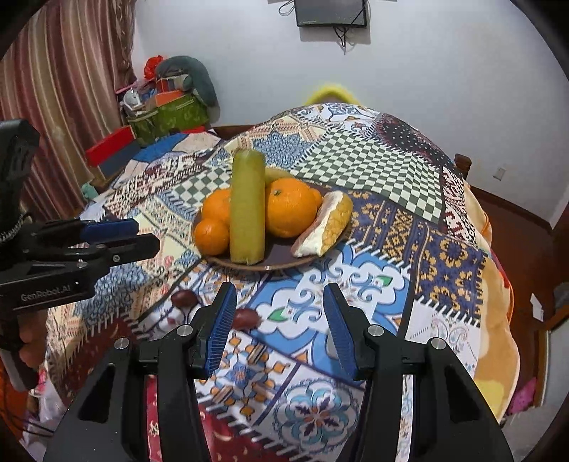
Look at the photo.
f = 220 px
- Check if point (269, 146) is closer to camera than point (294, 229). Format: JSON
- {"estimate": false}
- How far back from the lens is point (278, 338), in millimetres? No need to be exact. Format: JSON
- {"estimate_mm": 165}
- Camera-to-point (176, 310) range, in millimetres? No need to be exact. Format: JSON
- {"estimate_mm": 194}
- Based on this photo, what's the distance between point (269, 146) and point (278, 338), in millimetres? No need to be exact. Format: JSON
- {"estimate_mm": 377}
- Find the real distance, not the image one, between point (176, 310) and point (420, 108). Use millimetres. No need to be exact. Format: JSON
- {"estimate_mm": 1446}
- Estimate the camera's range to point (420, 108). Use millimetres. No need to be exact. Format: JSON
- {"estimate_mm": 928}
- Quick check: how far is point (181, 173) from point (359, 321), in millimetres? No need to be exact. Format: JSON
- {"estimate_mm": 388}
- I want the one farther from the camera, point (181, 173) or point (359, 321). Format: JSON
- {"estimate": "point (181, 173)"}
